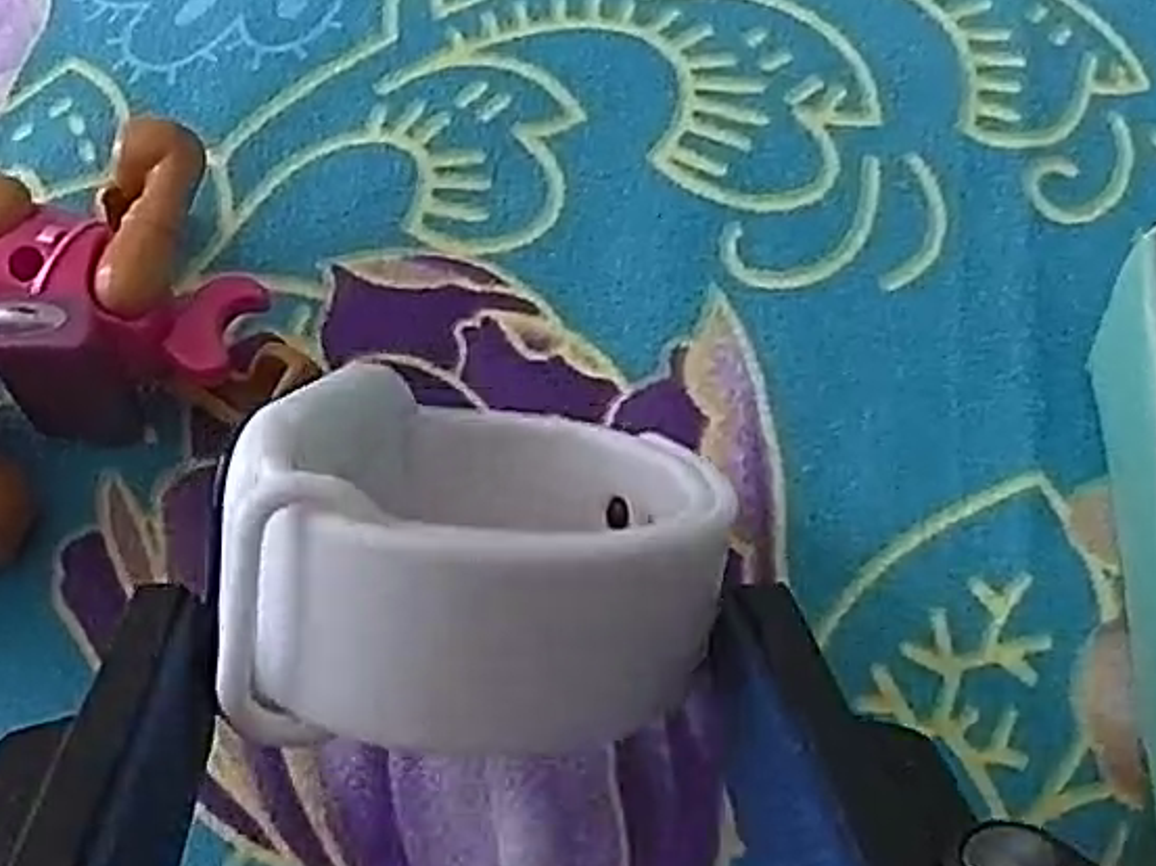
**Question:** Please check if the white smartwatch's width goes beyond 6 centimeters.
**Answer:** no

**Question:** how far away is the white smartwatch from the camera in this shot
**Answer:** around 10.2 centimeters

